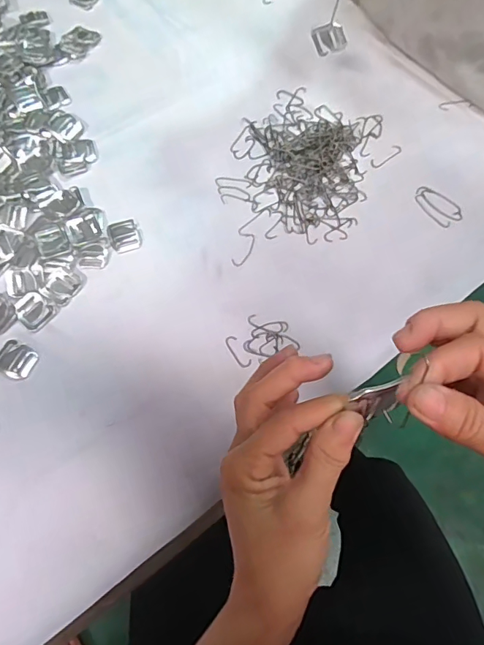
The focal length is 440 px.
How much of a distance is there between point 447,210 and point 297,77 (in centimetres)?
24.9

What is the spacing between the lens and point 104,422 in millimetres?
389

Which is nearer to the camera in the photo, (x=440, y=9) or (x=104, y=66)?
(x=440, y=9)

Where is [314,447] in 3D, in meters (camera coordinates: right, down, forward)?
(0.036, 0.062, 0.219)

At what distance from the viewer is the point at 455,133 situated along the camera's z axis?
1.722 feet

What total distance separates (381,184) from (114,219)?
0.29 meters

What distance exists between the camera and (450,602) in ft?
1.45

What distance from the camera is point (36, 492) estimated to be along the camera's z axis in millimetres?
362

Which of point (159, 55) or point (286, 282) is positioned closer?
point (286, 282)

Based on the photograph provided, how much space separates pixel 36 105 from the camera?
512 millimetres

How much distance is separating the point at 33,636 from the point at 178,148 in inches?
18.52

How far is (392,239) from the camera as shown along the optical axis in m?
0.47

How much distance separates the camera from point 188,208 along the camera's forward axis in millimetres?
471

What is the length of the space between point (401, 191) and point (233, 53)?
0.28 meters

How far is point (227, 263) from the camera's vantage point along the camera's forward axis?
0.45 metres

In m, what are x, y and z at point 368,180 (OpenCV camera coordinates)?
(0.141, -0.158, 0.494)

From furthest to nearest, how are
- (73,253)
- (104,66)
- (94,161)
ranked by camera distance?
(104,66), (94,161), (73,253)

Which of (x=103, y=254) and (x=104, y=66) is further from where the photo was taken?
(x=104, y=66)

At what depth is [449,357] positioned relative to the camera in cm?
19.4

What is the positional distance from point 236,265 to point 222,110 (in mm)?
210

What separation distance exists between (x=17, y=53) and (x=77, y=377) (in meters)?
0.41

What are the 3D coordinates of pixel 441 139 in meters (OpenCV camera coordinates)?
(0.235, -0.215, 0.520)

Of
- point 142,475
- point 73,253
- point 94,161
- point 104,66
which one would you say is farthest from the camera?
point 104,66
